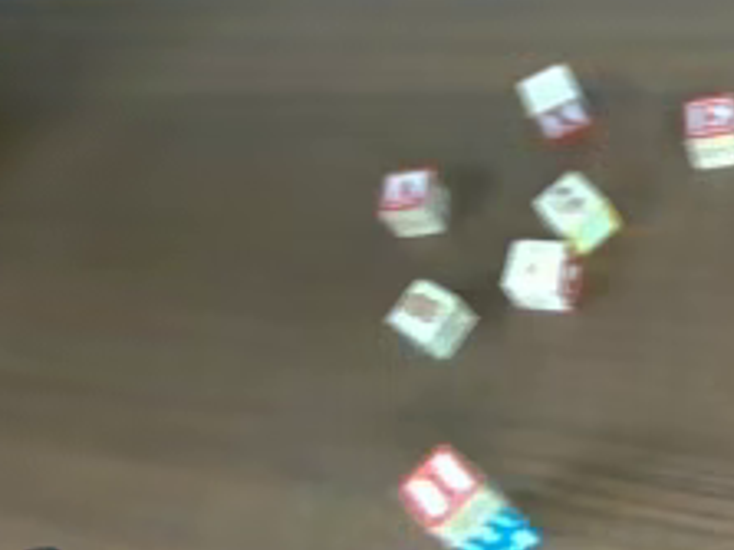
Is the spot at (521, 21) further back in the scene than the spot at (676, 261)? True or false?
True.
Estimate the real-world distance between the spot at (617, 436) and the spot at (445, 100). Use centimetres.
27.8
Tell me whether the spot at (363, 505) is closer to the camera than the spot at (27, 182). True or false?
True.
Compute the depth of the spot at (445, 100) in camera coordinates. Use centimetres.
72.8
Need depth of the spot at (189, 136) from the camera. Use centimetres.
81.9
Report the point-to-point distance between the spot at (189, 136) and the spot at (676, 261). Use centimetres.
38.9
